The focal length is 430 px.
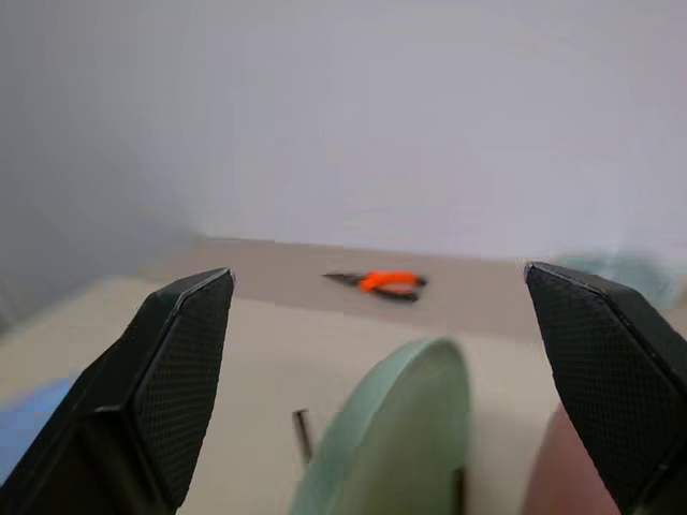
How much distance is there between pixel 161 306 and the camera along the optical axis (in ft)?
0.233

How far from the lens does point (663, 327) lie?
0.214 ft

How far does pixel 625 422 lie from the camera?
0.067 m

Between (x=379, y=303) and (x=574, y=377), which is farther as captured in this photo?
(x=379, y=303)

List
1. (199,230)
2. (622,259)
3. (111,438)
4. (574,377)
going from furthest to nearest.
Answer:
(199,230)
(622,259)
(574,377)
(111,438)

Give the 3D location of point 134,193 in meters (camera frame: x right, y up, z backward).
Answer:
(-0.446, 0.140, -0.923)

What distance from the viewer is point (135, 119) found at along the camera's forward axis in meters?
0.843

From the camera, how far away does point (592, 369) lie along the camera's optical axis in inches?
2.94

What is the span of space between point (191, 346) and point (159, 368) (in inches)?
0.46

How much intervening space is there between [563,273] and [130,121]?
0.938 meters

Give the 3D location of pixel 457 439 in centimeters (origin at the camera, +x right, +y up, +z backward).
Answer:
(8.3, -12.7, -29.3)

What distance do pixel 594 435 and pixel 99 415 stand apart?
0.262ft

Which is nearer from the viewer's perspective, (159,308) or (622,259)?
(159,308)

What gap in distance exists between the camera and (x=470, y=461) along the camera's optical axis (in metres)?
0.308

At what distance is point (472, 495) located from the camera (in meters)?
0.290

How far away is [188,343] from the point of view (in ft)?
0.238

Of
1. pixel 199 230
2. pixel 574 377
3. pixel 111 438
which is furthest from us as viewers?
pixel 199 230

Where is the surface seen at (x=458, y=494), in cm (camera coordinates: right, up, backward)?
(8.4, -16.5, -29.2)

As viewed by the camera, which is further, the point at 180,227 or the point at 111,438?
the point at 180,227

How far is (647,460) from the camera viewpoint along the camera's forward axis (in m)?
0.062

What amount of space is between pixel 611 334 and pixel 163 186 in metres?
0.923

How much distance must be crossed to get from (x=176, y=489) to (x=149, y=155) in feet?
2.976
